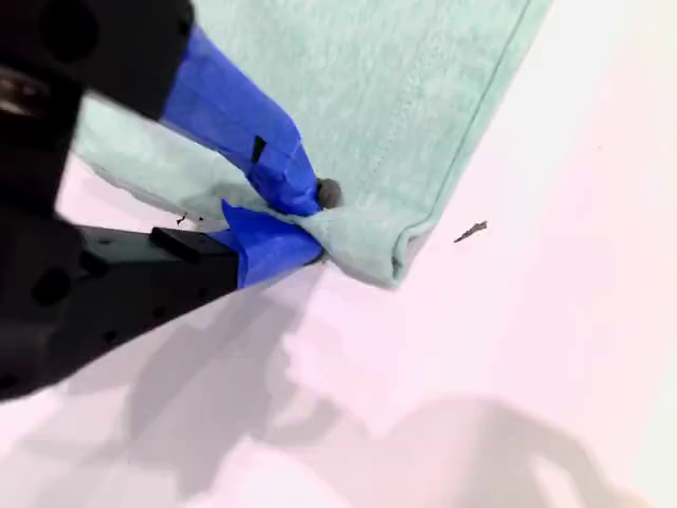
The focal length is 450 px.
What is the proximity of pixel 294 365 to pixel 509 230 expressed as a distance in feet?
0.26

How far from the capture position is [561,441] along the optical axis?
114 mm

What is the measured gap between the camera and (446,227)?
135 millimetres

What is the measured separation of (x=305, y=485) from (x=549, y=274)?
0.302 feet

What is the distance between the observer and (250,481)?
0.432 ft

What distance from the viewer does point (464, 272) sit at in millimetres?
131

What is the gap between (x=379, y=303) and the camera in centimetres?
13.7

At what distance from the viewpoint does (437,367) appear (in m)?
0.13

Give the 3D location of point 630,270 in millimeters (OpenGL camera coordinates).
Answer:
(69, -7, -119)

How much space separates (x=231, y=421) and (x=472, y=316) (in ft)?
0.26

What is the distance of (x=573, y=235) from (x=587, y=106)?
0.134ft

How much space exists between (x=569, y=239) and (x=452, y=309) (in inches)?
1.50

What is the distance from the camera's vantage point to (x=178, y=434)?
0.14 metres

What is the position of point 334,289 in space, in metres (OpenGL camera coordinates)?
(-0.009, -0.015, -0.141)

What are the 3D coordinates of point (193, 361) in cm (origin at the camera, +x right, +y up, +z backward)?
(-5.4, -4.1, -14.6)

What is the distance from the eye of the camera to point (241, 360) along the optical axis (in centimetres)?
14.3

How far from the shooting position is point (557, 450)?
11.4 centimetres

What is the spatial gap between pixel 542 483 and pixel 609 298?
0.172ft
